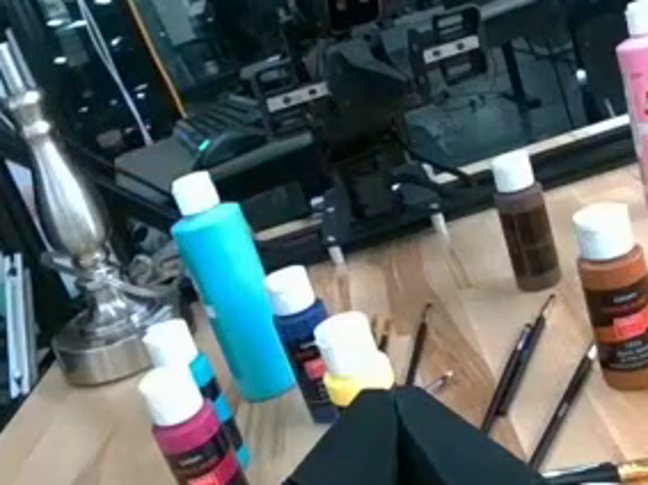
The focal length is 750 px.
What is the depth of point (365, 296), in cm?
64.5
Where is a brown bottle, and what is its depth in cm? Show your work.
Pixel: (614, 264)
Edges: (597, 204), (639, 386)
Span in pixels = sqrt((639 - 597)^2 + (386 - 204)^2) = 187 px
Actual span ≈ 10.2 cm
Depth = focal length * actual span / span in pixels = 750 * 10.2 / 187 = 40.9 cm
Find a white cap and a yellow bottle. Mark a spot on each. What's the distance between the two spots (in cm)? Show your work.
White cap: pixel (166, 387), depth ≈ 36.7 cm
Yellow bottle: pixel (358, 367), depth ≈ 35.5 cm
Offset in the image plane ≈ 9.5 cm
Depth offset = 36.7 - 35.5 = 1.2 cm
Straight-line distance = sqrt(offset in the image plane^2 + depth offset^2) = sqrt(9.5^2 + 1.2^2) = 9.6 cm
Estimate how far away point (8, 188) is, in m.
0.72
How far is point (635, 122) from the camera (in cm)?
58.3
